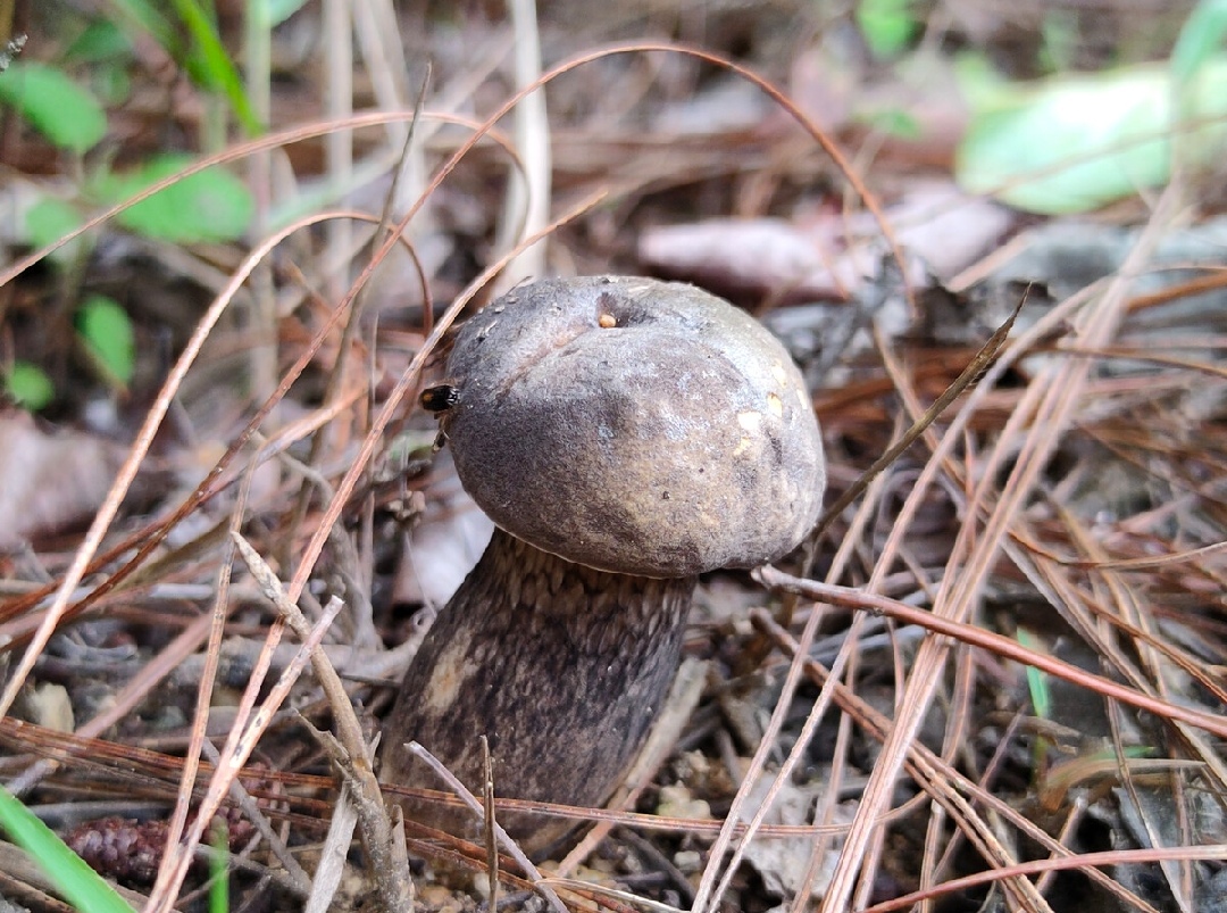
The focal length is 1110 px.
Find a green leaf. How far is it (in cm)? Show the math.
Pixel: (182, 202)
Opposite edges: (98, 190), (251, 213)
Apparent size = √((251 − 98)² + (213 − 190)²) = 155 px
Physical size ≈ 3.0 cm
Distance = focal length × physical size ÷ apparent size = 1110 × 3.0 ÷ 155 = 21.5 cm
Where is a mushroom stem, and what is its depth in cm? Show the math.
Pixel: (537, 681)
Opposite edges: (405, 785), (692, 575)
Apparent size = √((692 − 405)² + (785 − 575)²) = 356 px
Physical size ≈ 5.0 cm
Distance = focal length × physical size ÷ apparent size = 1110 × 5.0 ÷ 356 = 15.6 cm
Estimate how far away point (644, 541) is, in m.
0.132
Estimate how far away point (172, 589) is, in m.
0.181
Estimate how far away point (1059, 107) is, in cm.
29.5
